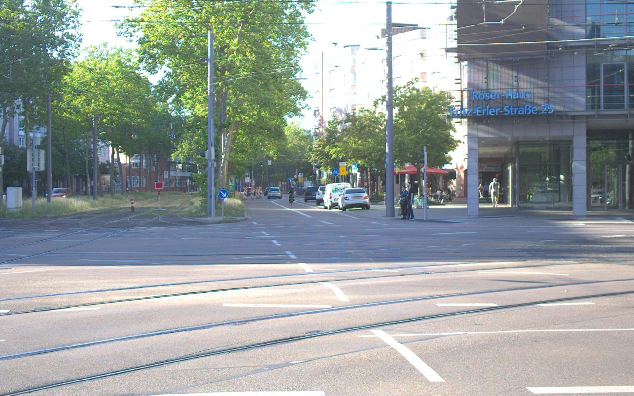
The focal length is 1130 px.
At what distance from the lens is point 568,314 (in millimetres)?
13847

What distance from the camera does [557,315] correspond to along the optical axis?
13774 mm

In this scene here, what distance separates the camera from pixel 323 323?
1301 cm

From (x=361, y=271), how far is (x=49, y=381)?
40.8ft

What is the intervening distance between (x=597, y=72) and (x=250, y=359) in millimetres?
46389

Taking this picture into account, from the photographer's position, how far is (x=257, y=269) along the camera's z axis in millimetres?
21709

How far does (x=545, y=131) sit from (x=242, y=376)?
154ft

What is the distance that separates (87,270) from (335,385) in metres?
13.5

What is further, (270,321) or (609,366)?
(270,321)

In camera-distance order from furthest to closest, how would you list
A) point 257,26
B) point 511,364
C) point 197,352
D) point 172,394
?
1. point 257,26
2. point 197,352
3. point 511,364
4. point 172,394

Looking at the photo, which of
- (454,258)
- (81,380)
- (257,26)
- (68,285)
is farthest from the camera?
(257,26)

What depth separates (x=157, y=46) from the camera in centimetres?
5873

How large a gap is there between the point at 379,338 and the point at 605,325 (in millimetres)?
2756

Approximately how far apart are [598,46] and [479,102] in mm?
6300

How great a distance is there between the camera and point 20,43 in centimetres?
6293

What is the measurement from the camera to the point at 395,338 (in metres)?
11.7

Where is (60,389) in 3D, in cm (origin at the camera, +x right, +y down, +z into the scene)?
(-199, 152, 884)

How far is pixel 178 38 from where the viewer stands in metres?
59.8

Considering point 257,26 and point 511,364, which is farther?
point 257,26

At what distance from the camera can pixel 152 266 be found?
2271cm

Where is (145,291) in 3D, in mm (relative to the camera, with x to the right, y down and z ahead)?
(-2587, 1485, 17247)

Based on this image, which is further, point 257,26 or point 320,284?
point 257,26

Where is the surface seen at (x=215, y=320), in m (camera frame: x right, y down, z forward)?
(-1.17, 1.48, 13.29)
